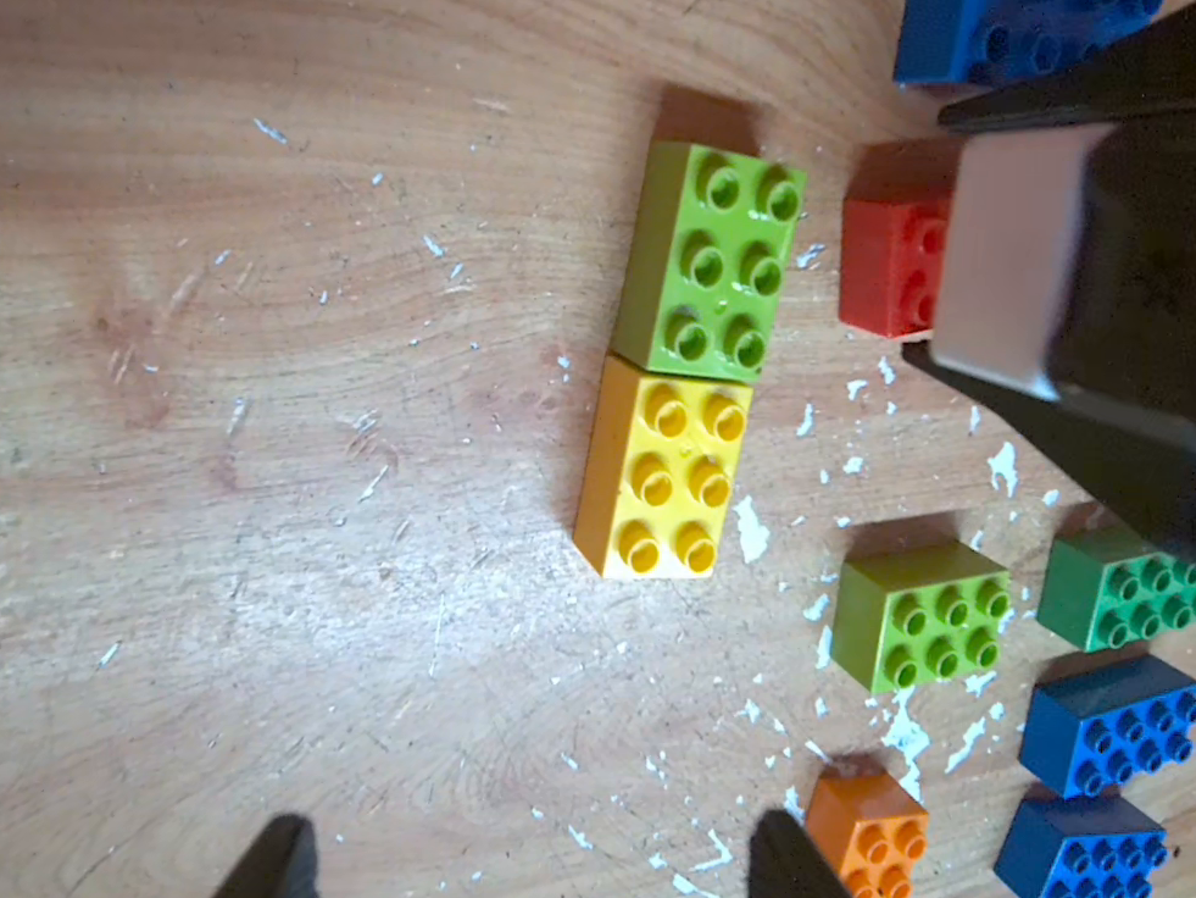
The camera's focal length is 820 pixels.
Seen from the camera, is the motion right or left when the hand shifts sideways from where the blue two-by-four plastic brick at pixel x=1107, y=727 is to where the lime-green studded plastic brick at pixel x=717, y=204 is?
Left.
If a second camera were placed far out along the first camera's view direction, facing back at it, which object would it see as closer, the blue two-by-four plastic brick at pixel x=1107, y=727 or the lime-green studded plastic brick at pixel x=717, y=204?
The blue two-by-four plastic brick.
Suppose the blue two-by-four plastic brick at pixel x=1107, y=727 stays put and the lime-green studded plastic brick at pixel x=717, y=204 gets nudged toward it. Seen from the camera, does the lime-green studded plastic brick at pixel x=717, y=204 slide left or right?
Right.
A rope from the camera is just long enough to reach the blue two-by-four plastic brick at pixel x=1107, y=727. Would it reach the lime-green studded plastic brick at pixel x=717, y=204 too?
Yes.
